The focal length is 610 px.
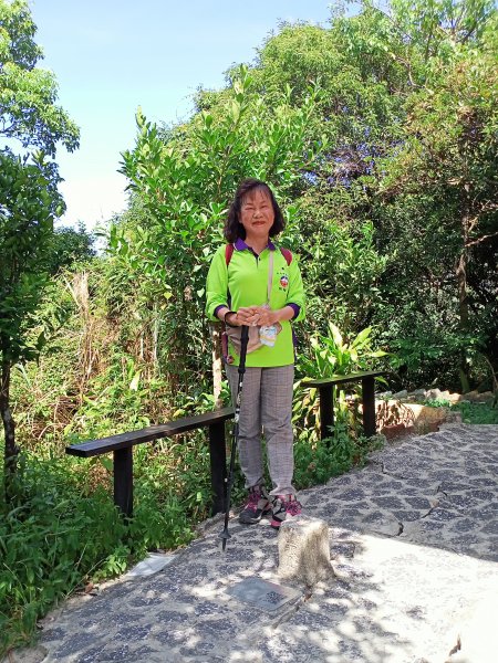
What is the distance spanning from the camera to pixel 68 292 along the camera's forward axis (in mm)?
7438

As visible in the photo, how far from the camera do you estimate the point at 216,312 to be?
3.45m

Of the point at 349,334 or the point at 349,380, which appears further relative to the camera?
the point at 349,334

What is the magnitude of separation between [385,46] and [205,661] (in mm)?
9543

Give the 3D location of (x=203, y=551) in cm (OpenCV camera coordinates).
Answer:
(-25, 122, 337)

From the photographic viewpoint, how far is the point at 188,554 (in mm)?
3361

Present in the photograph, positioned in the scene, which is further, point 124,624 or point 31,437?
point 31,437

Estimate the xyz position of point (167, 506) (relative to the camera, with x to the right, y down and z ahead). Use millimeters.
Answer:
(-498, 1075, 3723)

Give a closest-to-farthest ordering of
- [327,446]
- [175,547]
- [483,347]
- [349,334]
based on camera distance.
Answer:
[175,547]
[327,446]
[349,334]
[483,347]

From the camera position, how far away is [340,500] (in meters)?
4.28

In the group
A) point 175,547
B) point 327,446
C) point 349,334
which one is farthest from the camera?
point 349,334

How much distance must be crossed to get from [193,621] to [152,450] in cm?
282

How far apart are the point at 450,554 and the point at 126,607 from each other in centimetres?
173

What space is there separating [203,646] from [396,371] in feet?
23.0

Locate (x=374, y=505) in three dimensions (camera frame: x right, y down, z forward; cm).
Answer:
(86, 120, 417)

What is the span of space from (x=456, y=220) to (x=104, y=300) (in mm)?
4887

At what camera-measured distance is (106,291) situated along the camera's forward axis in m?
7.10

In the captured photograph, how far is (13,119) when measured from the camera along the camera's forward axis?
1490cm

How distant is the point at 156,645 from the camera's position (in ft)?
7.77

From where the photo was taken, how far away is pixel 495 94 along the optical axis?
6992 mm

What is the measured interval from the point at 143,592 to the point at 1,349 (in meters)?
1.42

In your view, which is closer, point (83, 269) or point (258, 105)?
point (258, 105)

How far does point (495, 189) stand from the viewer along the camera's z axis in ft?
25.8
